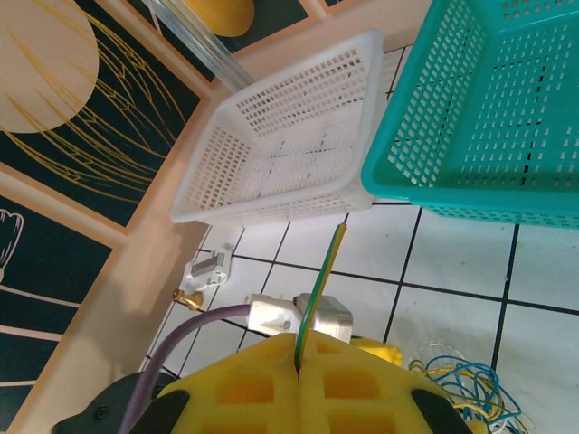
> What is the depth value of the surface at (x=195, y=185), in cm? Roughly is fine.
Around 61 centimeters
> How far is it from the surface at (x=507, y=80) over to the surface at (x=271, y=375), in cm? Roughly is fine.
Around 48 centimeters
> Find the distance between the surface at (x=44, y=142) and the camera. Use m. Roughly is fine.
Around 0.56 meters
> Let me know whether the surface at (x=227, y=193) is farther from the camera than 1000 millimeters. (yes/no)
No
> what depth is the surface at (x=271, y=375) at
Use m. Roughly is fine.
Around 0.07 meters
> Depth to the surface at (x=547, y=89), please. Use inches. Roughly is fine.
Around 15 inches
